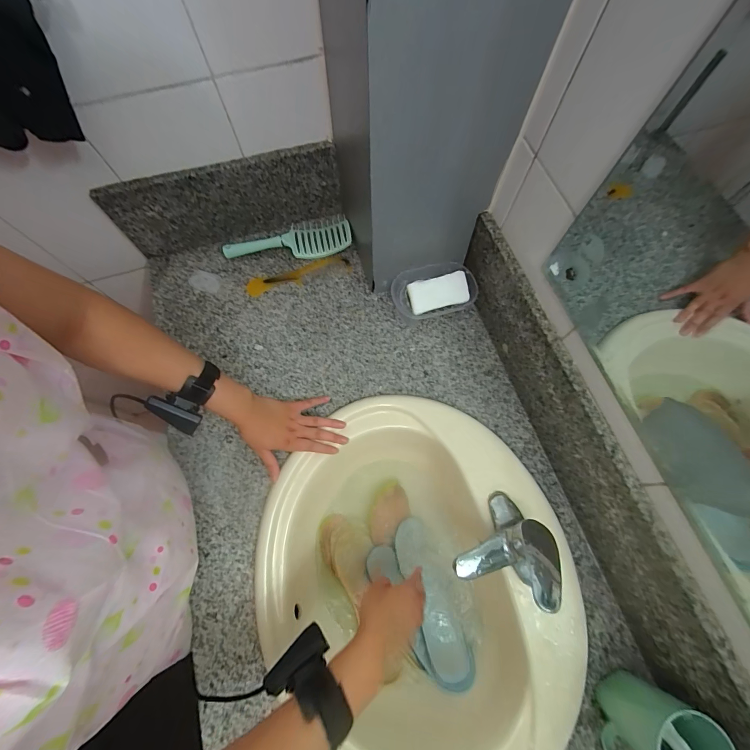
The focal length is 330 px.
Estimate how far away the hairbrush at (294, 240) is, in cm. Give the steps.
Opposite edges: (224, 256), (351, 228)
Actual size across the line of sight: about 26.4 cm
Size in the image = sqrt((351 - 224)^2 + (256 - 228)^2) = 130 px
Distance from the camera = focal length * actual size / size in the image = 330 * 26.4 / 130 = 67.0 cm
